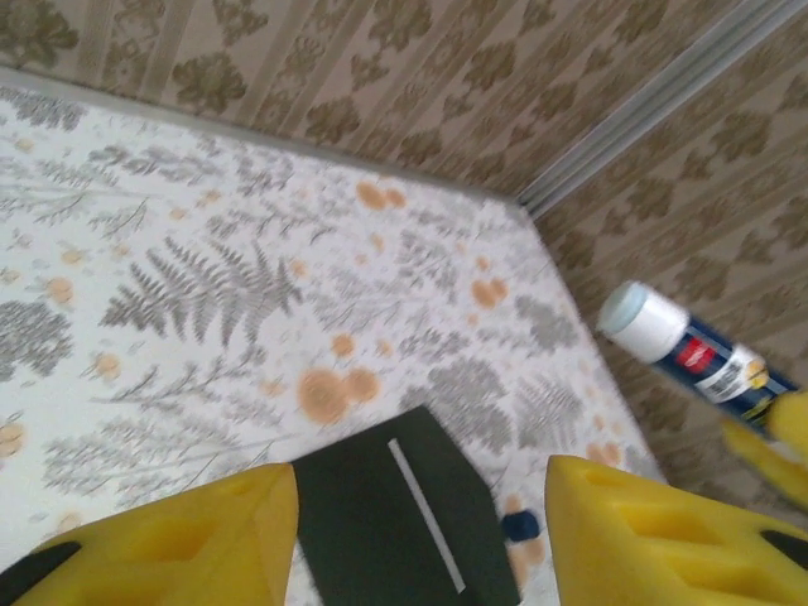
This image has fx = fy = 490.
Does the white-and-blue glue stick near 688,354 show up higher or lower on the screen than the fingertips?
Higher

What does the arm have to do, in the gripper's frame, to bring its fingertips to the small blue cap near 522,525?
9.6 centimetres to the right, 28.8 centimetres down, 23.0 centimetres forward

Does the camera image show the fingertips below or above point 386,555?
Above

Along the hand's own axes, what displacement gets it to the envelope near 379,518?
2.4 centimetres to the left, 23.3 centimetres down, 19.1 centimetres forward

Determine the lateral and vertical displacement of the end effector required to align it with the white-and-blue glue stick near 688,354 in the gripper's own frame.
9.8 centimetres to the right, 2.1 centimetres down

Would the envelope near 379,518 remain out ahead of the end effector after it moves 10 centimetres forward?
Yes

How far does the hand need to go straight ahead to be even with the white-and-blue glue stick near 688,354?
8.1 centimetres

